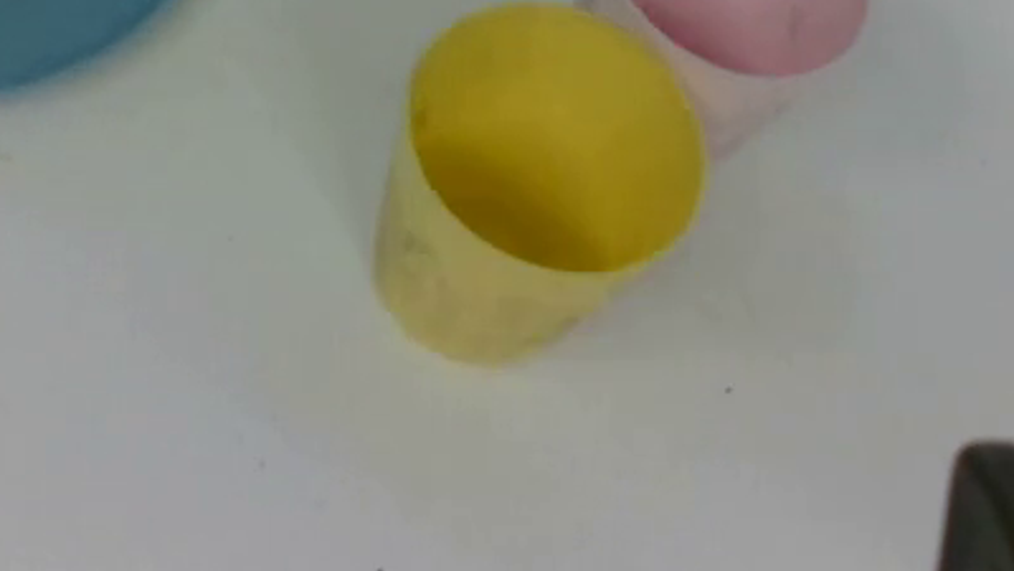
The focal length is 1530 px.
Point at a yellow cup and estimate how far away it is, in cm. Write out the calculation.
Location: (548, 158)
Opposite edges: (505, 359), (585, 13)
Apparent size = √((585 − 505)² + (359 − 13)²) = 355 px
Actual size ≈ 9.5 cm
Distance from the camera = focal length × actual size / apparent size = 1530 × 9.5 / 355 = 40.9 cm
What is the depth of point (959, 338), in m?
0.469
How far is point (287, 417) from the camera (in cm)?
40.0
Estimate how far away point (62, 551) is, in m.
0.369
